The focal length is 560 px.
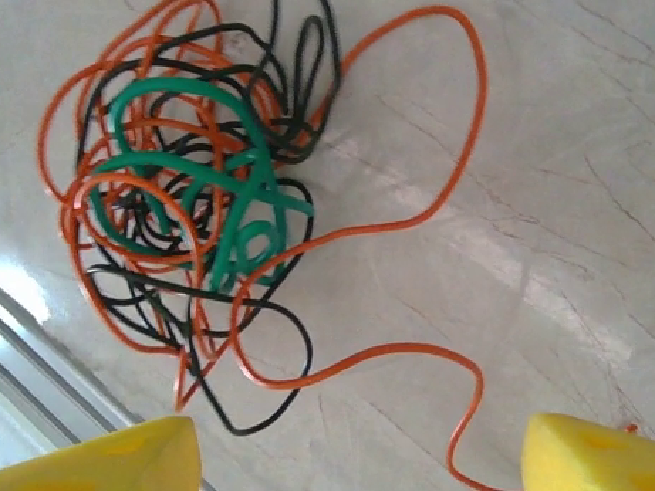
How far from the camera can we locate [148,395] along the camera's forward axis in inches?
8.96

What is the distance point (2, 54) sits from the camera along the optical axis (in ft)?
0.65

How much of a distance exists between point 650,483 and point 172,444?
66mm

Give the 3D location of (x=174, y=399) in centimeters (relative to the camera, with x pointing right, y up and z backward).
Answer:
(-6.0, -6.0, -22.0)

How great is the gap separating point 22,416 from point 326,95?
0.24 meters

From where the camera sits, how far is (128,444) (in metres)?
0.08

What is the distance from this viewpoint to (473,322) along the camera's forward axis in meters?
0.15

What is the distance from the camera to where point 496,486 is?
0.16 m

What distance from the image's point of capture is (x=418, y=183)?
0.14 metres

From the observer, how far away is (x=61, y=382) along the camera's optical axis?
25.2 cm

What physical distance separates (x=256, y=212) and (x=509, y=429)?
3.61 inches

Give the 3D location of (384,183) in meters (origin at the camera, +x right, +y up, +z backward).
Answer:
(0.015, 0.016, -0.144)

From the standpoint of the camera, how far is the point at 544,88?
0.386 feet

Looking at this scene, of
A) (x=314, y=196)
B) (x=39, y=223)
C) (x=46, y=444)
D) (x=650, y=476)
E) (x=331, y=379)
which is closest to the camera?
(x=650, y=476)

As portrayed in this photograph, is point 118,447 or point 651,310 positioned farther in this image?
point 651,310

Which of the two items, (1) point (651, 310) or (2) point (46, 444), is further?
(2) point (46, 444)

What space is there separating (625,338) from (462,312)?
3.9 cm

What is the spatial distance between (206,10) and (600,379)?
0.459 feet

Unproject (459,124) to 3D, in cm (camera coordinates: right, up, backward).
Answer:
(3.1, 2.8, -12.9)

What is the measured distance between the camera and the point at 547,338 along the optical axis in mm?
138

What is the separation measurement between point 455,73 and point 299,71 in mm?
40

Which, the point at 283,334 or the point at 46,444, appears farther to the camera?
the point at 46,444

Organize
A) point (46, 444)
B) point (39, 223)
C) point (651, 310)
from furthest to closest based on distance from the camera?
point (46, 444) > point (39, 223) > point (651, 310)
